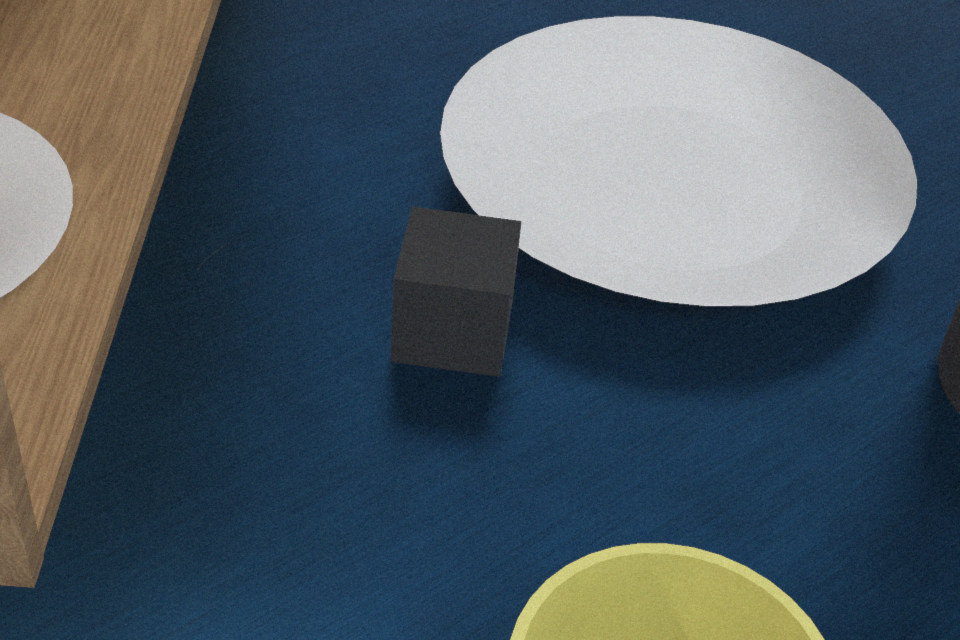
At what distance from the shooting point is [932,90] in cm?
68.8

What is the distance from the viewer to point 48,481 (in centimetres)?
46.6

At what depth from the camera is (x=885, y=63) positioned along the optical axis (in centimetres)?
70.2

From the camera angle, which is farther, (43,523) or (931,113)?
(931,113)

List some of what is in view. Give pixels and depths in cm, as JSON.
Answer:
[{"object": "block", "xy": [454, 291], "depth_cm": 50.5}]

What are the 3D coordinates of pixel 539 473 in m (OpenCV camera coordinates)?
(0.020, 0.052, 0.498)

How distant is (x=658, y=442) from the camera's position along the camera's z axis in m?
0.512

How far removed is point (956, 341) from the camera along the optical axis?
531 millimetres

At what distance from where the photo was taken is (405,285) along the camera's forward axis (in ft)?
1.660

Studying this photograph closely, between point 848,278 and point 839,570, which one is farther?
point 848,278

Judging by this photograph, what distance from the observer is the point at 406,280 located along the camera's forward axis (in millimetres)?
504

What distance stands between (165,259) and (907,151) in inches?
12.09

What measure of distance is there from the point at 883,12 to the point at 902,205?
19.1cm

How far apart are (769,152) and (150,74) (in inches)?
10.69

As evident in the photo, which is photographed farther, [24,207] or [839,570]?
[24,207]

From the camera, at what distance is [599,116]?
2.121 feet

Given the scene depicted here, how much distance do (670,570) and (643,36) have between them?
36.4 cm

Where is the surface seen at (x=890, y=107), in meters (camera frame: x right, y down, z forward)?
(0.190, -0.098, 0.675)
